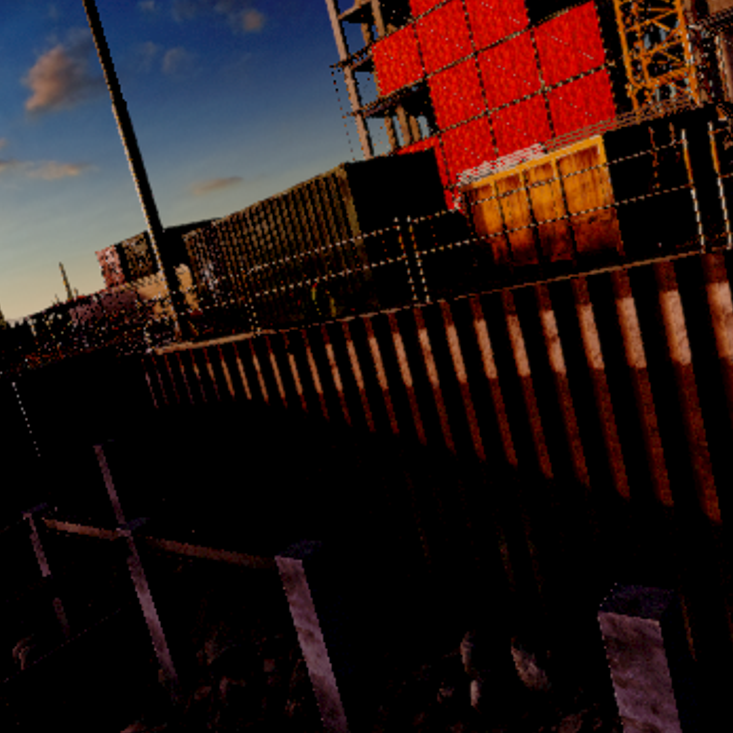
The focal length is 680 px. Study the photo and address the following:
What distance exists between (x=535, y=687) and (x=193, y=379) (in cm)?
898

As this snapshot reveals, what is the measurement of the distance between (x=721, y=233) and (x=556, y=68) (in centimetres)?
4032

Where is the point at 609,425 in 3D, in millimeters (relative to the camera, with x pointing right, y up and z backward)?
(3124, -781, -9459)

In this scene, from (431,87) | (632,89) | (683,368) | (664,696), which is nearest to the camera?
(664,696)

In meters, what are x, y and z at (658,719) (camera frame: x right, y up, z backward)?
(2.95, -3.65, -7.45)

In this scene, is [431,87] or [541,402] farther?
[431,87]

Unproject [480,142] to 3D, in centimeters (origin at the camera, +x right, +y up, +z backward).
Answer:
(771, 1585, -4963)

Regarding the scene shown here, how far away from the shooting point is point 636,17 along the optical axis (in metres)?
33.2

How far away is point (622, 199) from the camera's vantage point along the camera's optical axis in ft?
31.1

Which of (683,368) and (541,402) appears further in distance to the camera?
(541,402)

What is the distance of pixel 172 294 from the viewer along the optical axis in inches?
609

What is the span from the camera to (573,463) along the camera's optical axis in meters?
10.0

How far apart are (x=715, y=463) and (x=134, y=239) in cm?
3367

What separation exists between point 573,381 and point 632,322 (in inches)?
45.1

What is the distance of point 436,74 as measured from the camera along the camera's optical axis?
5004cm

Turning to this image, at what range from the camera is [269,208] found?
13.7 metres

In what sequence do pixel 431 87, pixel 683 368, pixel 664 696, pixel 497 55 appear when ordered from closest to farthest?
1. pixel 664 696
2. pixel 683 368
3. pixel 497 55
4. pixel 431 87

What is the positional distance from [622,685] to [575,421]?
3.39 m

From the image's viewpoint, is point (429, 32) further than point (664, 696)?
Yes

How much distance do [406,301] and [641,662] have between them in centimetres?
676

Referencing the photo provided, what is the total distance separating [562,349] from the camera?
954 cm

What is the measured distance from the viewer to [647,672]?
7367 mm

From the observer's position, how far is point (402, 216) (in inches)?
509
